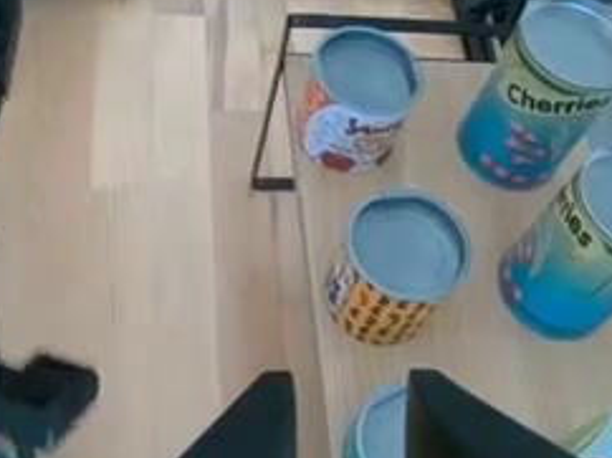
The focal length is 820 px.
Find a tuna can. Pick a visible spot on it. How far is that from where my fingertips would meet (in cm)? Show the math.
Where the fingertips would meet: at (344, 407), depth ≈ 10.9 cm
Tuna can: at (360, 94), depth ≈ 46.0 cm
Ahead = object depth − fingertip depth = 46.0 − 10.9 = 35.1 cm
Right of the fingertips ≈ 4.3 cm
Down from the fingertips ≈ -11.6 cm
Distance = √(ahead² + right² + down²) = √(35.1² + 4.3² + (-11.6)²) = 37.2 cm
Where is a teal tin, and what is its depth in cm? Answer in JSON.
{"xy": [378, 436], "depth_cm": 39.0}
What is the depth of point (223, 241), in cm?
63.2
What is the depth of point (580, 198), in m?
0.396
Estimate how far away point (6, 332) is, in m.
0.572
